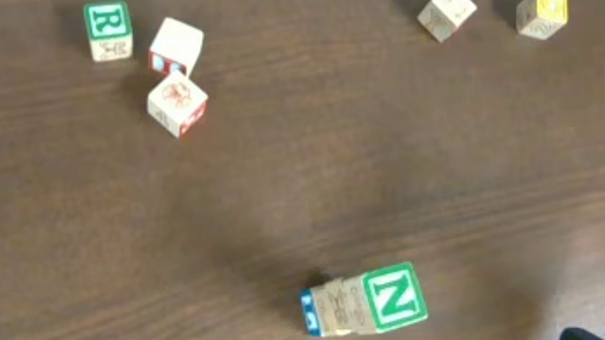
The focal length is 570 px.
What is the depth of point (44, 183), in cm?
38.7
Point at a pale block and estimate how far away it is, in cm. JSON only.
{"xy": [175, 103], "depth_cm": 39.3}
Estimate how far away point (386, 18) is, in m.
0.492
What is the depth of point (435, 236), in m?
0.436
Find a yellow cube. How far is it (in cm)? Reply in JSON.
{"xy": [543, 11], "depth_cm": 49.4}
